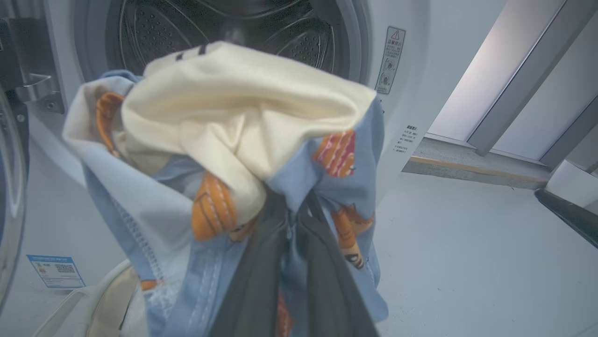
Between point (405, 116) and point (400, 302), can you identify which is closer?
point (405, 116)

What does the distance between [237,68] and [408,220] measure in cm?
105.9

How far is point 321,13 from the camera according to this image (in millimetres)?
255

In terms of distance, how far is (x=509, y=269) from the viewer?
0.885 m

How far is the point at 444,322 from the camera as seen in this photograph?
63.1 centimetres

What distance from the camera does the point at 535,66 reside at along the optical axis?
116.5cm

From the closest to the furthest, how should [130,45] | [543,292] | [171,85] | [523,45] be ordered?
1. [171,85]
2. [130,45]
3. [543,292]
4. [523,45]

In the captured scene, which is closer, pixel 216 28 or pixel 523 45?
pixel 216 28

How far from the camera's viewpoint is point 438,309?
659mm

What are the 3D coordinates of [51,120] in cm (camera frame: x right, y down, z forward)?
(-27.4, -4.7, 24.5)

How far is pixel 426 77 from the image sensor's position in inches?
12.20

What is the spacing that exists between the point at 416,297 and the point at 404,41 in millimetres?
713

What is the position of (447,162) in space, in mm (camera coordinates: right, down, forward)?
(867, -2, 1310)

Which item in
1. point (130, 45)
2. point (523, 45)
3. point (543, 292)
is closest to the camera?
point (130, 45)

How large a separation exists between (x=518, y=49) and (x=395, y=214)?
1122 mm

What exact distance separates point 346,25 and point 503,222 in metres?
1.432

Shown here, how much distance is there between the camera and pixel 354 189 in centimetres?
10.0

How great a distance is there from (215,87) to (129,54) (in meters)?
0.246

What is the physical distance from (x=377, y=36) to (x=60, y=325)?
580 mm

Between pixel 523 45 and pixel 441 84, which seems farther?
pixel 523 45

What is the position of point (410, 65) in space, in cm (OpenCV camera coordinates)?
(15.3, -13.0, 30.5)

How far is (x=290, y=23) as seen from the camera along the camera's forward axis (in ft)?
0.869

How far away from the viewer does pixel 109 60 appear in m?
0.237
